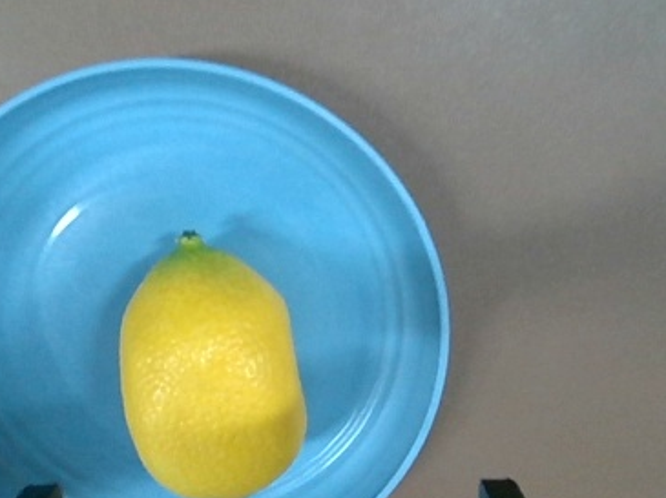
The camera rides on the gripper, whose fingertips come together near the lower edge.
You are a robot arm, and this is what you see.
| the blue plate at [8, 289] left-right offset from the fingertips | Left: 10.0 cm |
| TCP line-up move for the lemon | Left: 2.1 cm, up: 1.2 cm |
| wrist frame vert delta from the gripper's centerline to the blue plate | Up: 3.0 cm |
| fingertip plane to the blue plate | 9.4 cm |
